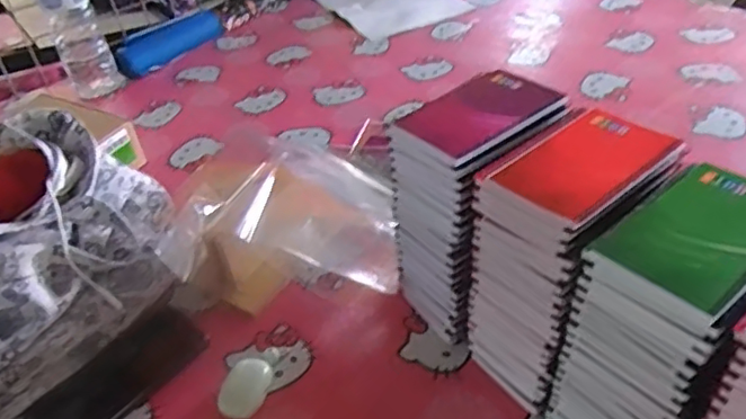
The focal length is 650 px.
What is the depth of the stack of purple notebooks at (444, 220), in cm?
61.7
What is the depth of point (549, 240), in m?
0.50
